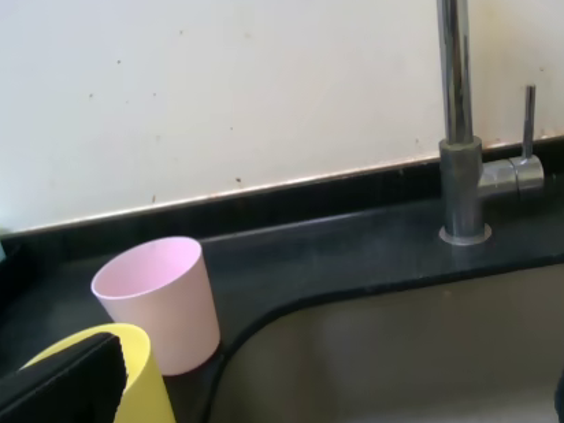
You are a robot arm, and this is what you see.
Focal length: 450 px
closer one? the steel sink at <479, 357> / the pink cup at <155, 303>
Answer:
pink cup
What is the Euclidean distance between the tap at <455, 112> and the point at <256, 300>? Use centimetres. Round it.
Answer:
23
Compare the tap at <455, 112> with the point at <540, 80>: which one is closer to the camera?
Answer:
tap at <455, 112>
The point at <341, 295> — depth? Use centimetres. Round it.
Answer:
37
